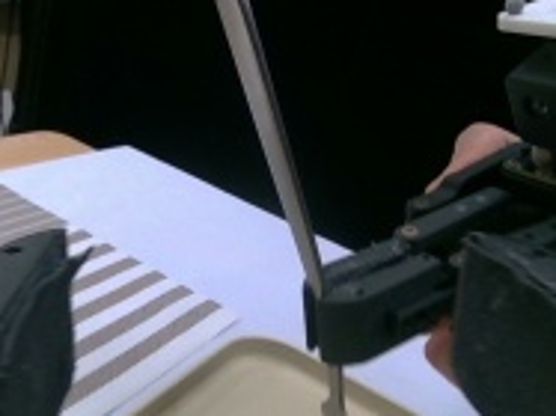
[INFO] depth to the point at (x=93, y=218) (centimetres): 49
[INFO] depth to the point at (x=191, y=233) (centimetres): 52
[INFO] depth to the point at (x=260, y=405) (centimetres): 34
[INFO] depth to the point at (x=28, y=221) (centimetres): 45
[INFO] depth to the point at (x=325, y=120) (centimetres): 117
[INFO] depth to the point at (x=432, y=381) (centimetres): 42
